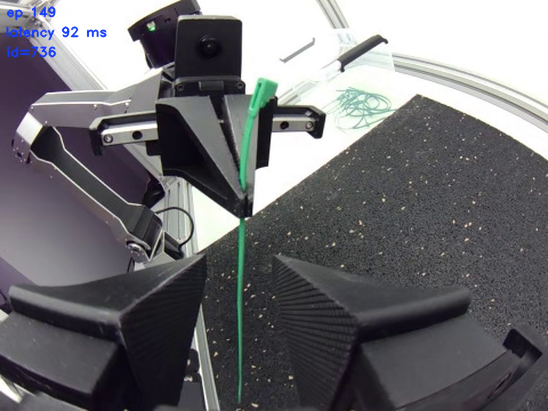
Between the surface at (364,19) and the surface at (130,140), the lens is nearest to the surface at (130,140).
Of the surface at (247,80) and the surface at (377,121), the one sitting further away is the surface at (247,80).
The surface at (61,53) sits 440 mm from the camera.
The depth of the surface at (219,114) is 161 mm.
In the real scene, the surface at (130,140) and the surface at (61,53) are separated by 687 mm, point to point.
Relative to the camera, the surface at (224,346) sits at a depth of 340 mm.
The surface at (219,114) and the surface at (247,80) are 640 mm apart.
